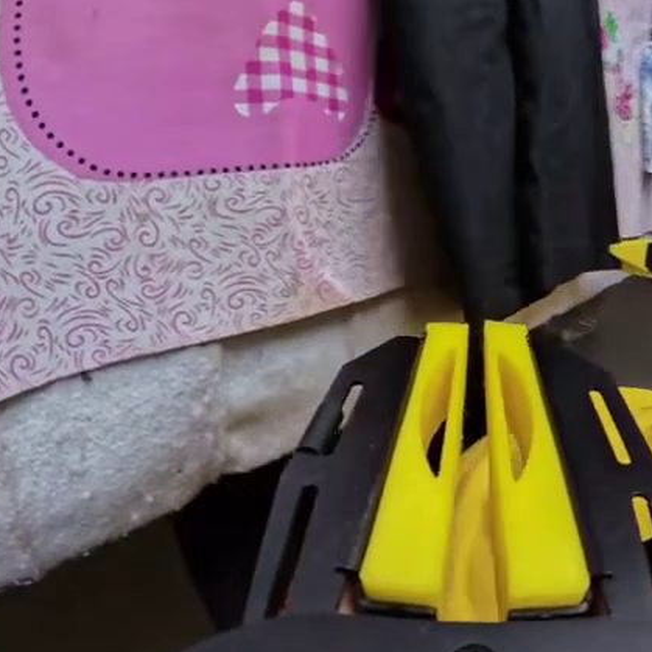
What's the camera depth reading for the surface at x=265, y=170? -> 14.8 cm.
Given 26 cm, is the surface at x=308, y=294 nearer the camera than that? -> Yes.
how far away is the surface at x=559, y=610 from the camera in this shot -> 5.2 cm.
distance camera the surface at x=592, y=450 -> 7.2 cm.
Which of the surface at x=425, y=224 and the surface at x=442, y=108 is at the greater distance from the camera? -> The surface at x=425, y=224.
How far is the surface at x=265, y=170 located from the surface at x=389, y=234? -> 6.9 cm.
